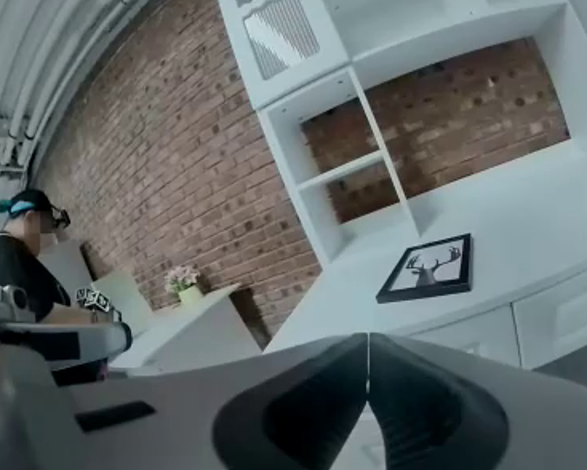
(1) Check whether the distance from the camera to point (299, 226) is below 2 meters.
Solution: yes
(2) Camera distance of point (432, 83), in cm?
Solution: The depth is 68.1 centimeters.
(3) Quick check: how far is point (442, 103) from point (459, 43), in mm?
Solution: 234 millimeters or so.
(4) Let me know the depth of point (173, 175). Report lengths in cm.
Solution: Maybe 125.5 centimeters.
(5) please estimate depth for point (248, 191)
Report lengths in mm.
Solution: Its depth is about 1095 millimeters.
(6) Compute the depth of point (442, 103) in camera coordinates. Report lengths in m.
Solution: 0.686 meters.
